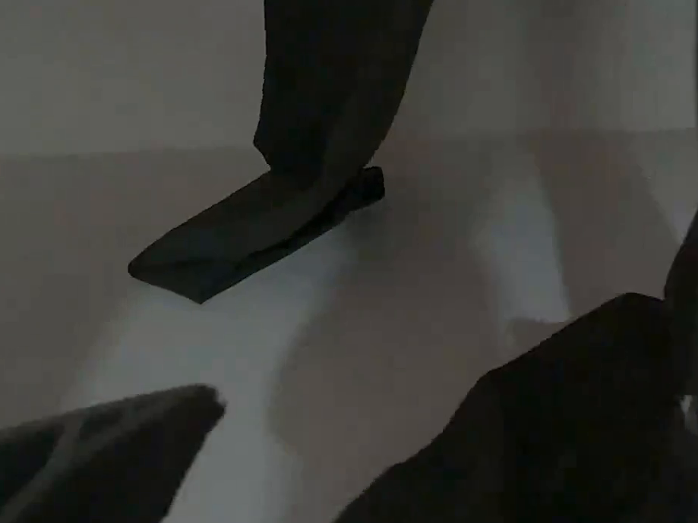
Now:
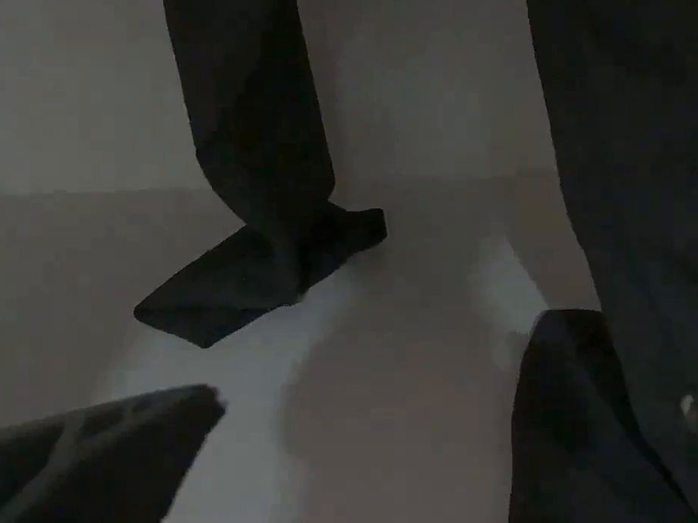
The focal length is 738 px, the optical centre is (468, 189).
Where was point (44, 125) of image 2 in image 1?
[37, 87]
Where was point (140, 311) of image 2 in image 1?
[135, 267]
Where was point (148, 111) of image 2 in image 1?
[142, 72]
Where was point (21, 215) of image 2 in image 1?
[15, 178]
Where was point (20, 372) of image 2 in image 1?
[13, 330]
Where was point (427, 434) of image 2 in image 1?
[425, 388]
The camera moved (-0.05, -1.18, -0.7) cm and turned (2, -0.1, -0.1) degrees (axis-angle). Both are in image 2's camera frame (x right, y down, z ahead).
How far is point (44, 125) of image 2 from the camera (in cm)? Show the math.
Same point in image 1: (37, 87)
Lens distortion: too large to triangulate
Estimated depth ≈ 68.5 cm
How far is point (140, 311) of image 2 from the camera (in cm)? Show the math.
Same point in image 1: (135, 267)
Lens distortion: too large to triangulate
Estimated depth ≈ 47.8 cm
